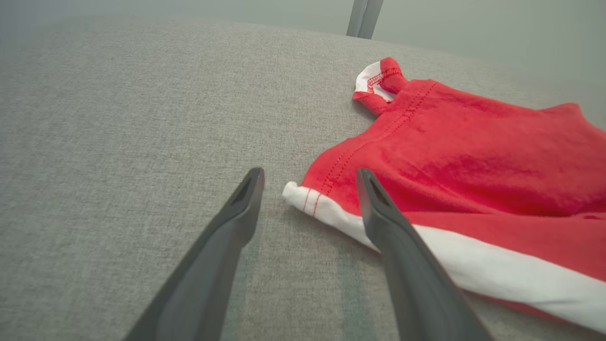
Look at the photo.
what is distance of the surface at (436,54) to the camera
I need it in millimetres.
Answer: Depth: 323 mm.
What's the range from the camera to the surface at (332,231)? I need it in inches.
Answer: It's roughly 4.9 in from the lens.
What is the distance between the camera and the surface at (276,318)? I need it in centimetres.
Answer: Roughly 9.8 cm.
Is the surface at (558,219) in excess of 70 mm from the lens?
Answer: yes
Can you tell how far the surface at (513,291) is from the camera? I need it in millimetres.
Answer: 91 mm from the camera.
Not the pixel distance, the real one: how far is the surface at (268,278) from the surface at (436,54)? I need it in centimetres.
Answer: That's roughly 36.0 cm.
